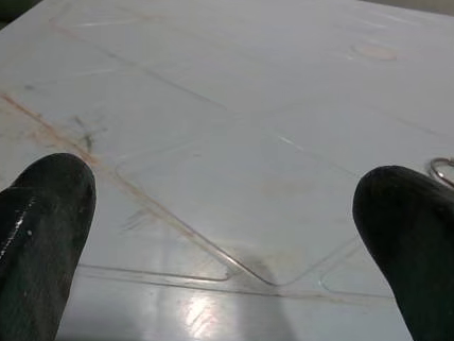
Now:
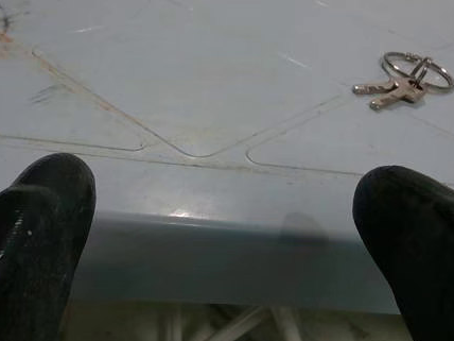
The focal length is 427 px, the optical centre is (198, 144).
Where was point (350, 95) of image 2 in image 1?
hidden
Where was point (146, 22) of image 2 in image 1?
[209, 135]
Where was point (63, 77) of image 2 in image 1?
[146, 200]
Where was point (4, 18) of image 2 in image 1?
[86, 136]
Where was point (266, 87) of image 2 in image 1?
[326, 204]
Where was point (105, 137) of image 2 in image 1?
[194, 267]
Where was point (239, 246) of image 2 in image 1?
out of view
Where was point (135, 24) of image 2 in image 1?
[199, 138]
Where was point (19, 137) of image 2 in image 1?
[120, 269]
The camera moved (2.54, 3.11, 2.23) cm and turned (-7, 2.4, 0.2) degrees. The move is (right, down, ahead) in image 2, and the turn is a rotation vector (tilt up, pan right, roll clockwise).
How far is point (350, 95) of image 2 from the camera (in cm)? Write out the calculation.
Same point in image 1: hidden, so can't triangulate
Depth by eye ≈ 21.6 cm
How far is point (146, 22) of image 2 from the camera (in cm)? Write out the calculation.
Same point in image 1: (209, 135)
Lens distortion: small
With the camera's turn undone = (209, 135) rotated by (7, -2.4, -0.2) degrees = (191, 82)
Parallax in y = 82 - 22 = 60 px
Pixels from centre = 82 - 144 = -62 px
Depth = (focal length · move down - pixels from centre · move ahead) / parallax = (427 · 3.11 - (-62) · 2.23) / 60 = (1327.97 - (-138.26)) / 60 = 1466.23 / 60 = 24.4 cm
